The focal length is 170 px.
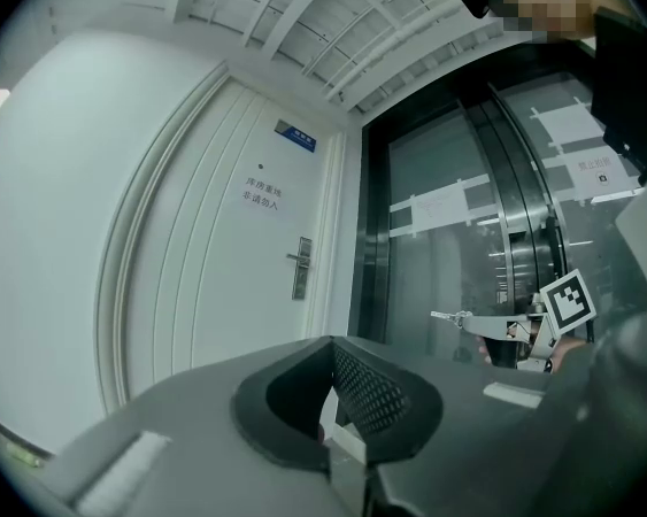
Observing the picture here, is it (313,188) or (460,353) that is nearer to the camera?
(460,353)

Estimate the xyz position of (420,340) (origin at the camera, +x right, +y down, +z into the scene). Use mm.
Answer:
(502, 439, 787)

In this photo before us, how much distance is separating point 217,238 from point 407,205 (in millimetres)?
1096

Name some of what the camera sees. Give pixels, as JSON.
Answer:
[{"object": "key", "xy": [452, 317]}]

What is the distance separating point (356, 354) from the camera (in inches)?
3.31

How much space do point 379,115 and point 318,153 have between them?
2.801 ft

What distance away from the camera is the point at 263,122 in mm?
850

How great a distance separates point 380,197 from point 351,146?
1.661 feet

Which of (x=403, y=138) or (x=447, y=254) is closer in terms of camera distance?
(x=447, y=254)

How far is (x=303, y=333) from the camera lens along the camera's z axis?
0.885m

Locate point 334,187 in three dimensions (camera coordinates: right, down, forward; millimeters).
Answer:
(71, -458, 1066)

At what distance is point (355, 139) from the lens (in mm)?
1311

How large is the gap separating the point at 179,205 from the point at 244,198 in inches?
11.55

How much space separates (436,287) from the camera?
0.787m

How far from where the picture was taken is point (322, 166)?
1081mm

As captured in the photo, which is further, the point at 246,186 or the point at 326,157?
the point at 326,157

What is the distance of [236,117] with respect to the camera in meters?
0.755

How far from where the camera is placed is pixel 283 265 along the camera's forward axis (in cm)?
86.7
